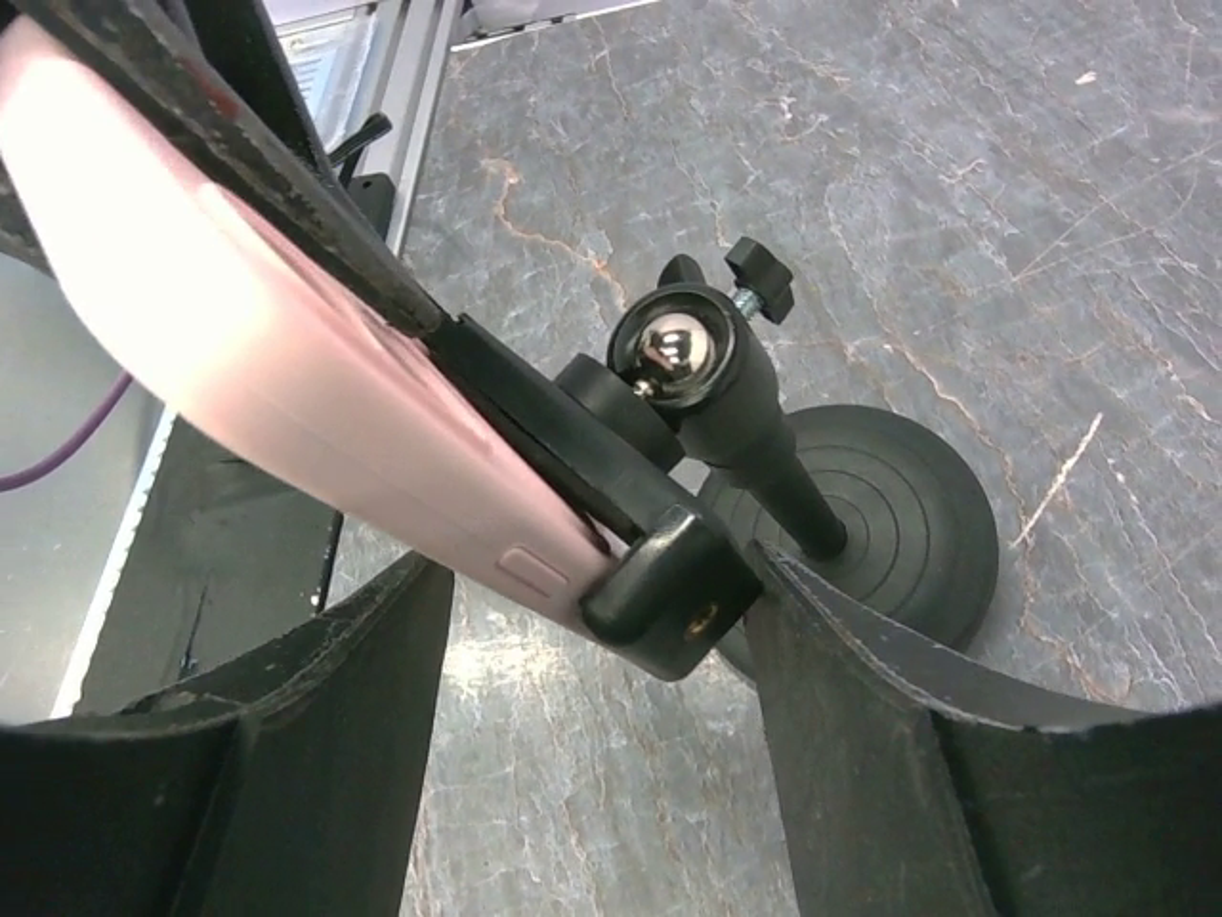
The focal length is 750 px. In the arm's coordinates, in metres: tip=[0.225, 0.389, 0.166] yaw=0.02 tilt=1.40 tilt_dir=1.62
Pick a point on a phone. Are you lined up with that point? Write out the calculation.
Phone: pixel (289, 363)
Going straight down, the gripper lands at: (598, 564)
Gap right in the image: about -0.003 m
Gap up in the image: about -0.023 m, ignoring height (the point only appears above the landing spot because of the viewpoint)
Image right, in the arm's axes = (cos(yaw), sin(yaw)) = (cos(0.02), sin(0.02)) = (1.000, 0.020)
Image up, in the arm's axes = (-sin(yaw), cos(yaw)) = (-0.020, 1.000)
Move = gap right * image right + gap up * image up = -0.003 * (1.000, 0.020) + (-0.023) * (-0.020, 1.000) = (-0.003, -0.023) m
Target = tip + move = (0.225, 0.389) + (-0.003, -0.023) = (0.222, 0.366) m
Distance to move = sqrt((-0.003)^2 + (-0.023)^2) = 0.023 m
Lined up (within 0.02 m)? 0.023 >= 0.02, so no
